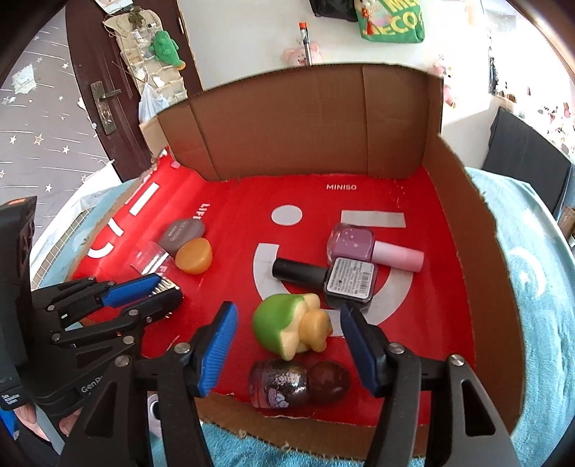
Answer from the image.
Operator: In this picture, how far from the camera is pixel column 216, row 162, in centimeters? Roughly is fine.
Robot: 29
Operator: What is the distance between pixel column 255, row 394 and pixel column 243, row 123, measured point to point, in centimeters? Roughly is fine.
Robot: 27
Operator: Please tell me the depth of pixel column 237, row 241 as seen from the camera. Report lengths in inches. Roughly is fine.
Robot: 8
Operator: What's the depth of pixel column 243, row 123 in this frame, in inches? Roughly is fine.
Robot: 9
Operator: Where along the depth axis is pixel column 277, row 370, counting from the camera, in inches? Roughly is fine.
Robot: 4
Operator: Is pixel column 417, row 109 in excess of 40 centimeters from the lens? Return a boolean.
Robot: False
